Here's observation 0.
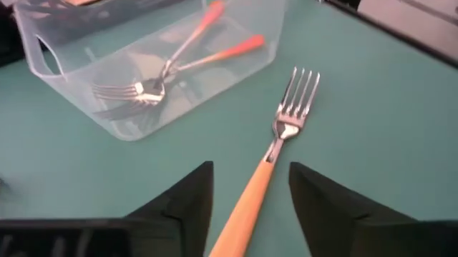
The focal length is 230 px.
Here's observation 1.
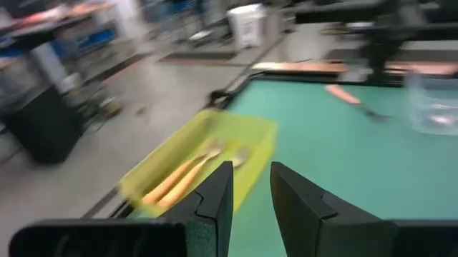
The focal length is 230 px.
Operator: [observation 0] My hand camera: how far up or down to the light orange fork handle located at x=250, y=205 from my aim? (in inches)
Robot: Roughly 1.5 in down.
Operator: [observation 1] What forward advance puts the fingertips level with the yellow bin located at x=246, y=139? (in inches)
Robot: About 14.6 in, forward only.
